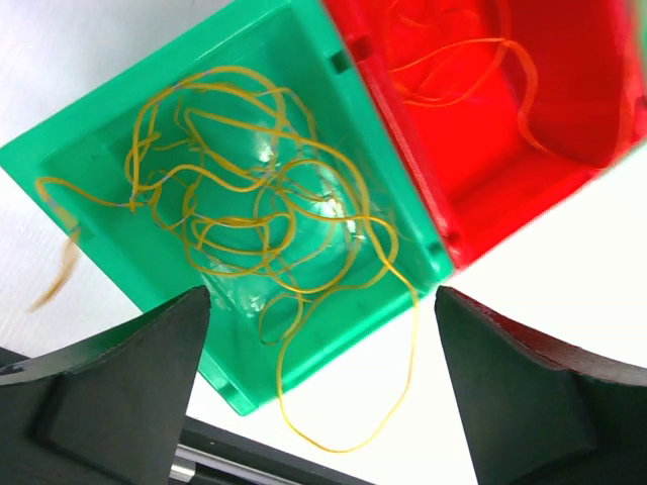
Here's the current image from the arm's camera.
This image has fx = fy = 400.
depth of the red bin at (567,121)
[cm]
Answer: approximately 23.1 centimeters
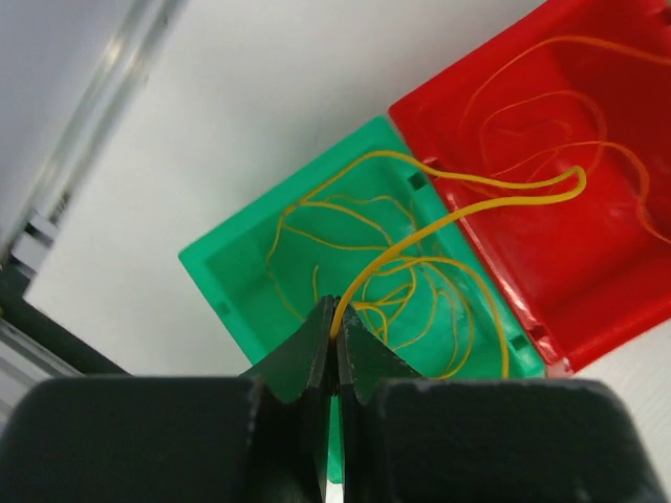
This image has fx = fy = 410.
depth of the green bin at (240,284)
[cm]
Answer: approximately 23.2 centimeters
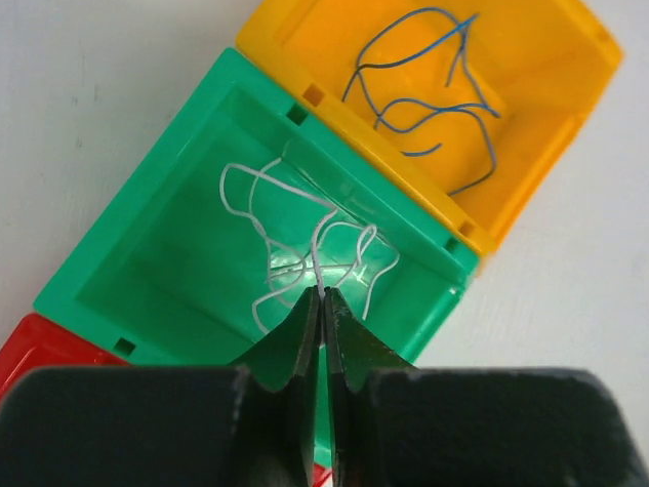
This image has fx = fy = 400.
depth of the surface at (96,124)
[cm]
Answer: approximately 20.9 centimeters
